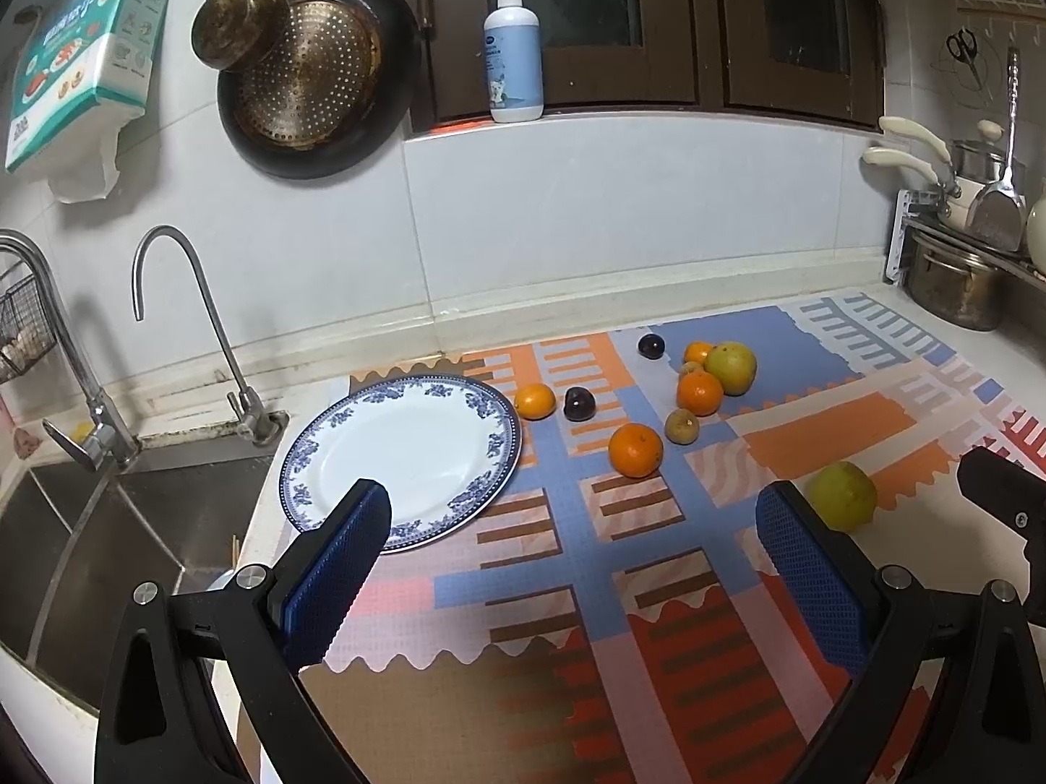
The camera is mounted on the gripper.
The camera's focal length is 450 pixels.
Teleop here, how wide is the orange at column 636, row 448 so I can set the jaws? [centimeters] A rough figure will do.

around 4 cm

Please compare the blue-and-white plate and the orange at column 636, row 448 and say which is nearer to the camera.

the orange

